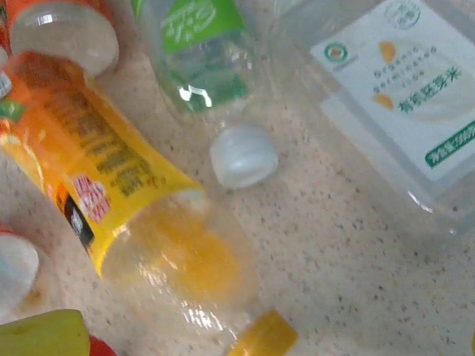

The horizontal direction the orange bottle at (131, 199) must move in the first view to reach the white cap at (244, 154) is right.
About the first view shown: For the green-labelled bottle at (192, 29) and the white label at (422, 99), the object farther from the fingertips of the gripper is the green-labelled bottle.
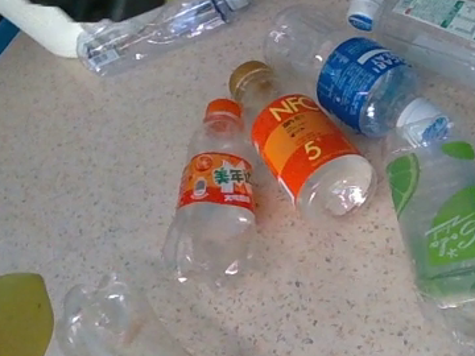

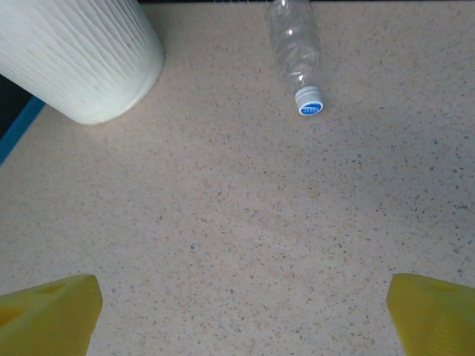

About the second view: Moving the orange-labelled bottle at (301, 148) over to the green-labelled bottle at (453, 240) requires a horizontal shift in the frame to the right.
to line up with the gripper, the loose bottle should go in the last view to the left.
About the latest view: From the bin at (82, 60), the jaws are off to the right as seen in the photo.
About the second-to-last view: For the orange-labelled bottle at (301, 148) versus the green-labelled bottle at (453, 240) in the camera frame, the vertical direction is up.
